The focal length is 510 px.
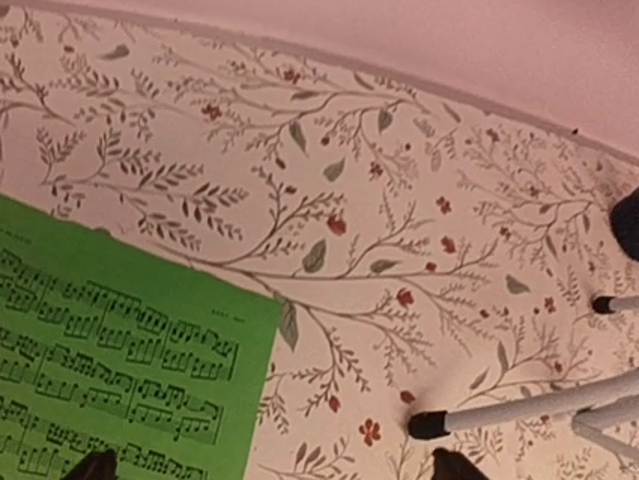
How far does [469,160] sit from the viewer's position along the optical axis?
1.615 feet

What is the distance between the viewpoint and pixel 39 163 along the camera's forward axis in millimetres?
297

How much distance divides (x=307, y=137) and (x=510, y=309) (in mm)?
227

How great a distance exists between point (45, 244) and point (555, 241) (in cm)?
46.7

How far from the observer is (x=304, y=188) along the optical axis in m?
0.38

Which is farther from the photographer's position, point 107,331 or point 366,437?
point 366,437

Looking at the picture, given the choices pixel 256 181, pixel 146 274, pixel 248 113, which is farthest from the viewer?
pixel 248 113

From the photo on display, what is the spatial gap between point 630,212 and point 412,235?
0.33 meters

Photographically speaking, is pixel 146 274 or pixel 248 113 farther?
pixel 248 113

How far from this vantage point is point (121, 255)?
296 millimetres

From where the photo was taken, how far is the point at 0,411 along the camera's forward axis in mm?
224

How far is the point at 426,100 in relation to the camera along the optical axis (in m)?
0.51

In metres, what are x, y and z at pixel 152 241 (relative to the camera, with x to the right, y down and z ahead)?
(-0.104, 0.001, 0.310)

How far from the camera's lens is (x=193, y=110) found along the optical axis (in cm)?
37.1

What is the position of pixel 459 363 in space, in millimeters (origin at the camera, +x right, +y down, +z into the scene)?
(107, 93, 373)

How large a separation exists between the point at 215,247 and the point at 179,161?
0.226 feet

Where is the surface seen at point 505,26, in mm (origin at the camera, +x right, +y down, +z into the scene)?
(202, -223, 491)

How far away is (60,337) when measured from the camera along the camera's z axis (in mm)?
257

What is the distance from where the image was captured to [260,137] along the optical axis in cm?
38.7

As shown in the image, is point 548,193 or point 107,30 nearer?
point 107,30

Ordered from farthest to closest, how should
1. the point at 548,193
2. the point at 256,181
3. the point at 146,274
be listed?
the point at 548,193, the point at 256,181, the point at 146,274

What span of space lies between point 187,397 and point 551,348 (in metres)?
0.32

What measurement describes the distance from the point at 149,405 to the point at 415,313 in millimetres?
202
